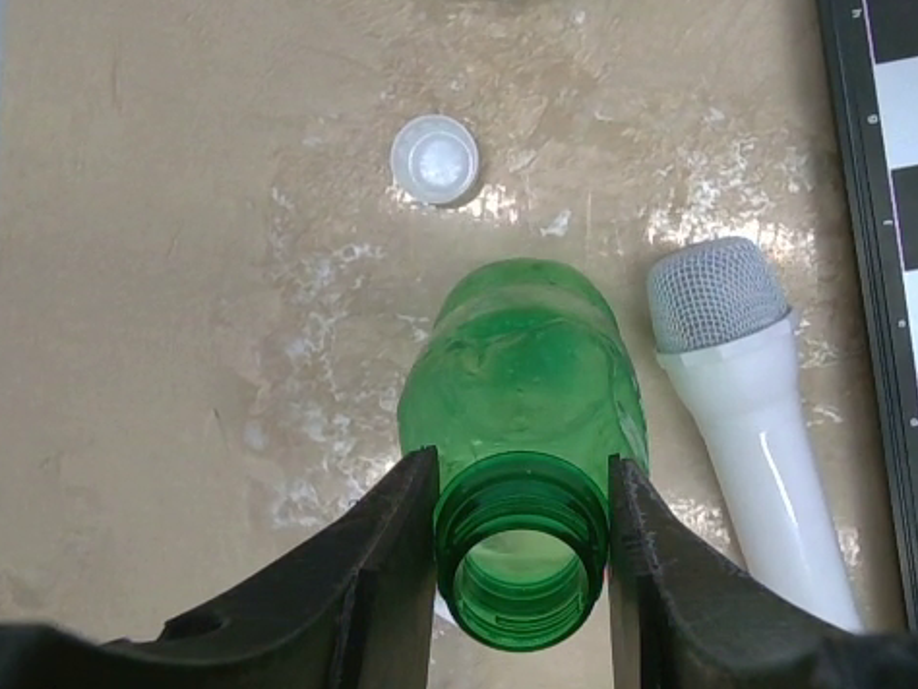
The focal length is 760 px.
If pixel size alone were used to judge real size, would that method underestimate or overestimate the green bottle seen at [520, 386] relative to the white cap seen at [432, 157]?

Overestimate.

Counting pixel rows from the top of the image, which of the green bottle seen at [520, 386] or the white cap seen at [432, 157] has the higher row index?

The green bottle.

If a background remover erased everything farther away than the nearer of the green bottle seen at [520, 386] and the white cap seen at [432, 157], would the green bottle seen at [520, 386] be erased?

No.

